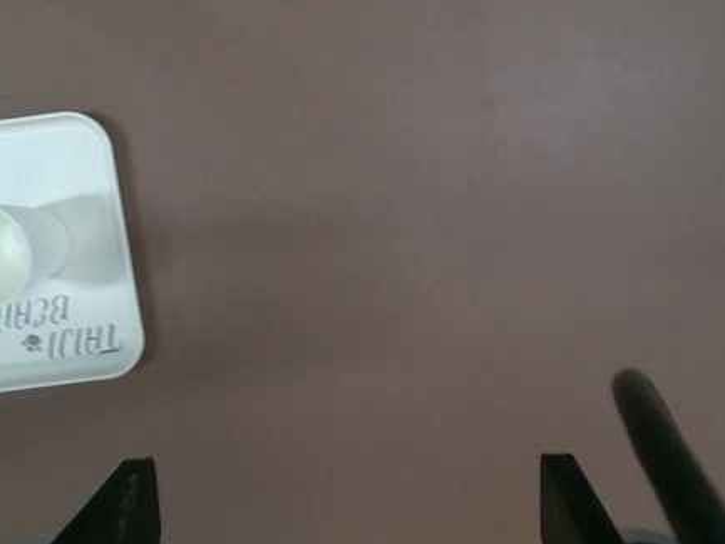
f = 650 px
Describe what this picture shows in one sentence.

A white tray with printed lettering and a pale cup-like object on it lies at the left of a plain brown surface, with dark gripper fingers and a dark rounded rod at the bottom.

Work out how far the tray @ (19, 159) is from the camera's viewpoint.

53.2 centimetres

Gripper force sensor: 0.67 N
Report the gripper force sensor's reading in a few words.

0.67 N

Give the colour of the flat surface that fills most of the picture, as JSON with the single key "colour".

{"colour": "brown"}

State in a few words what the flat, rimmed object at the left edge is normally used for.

Holding or carrying items

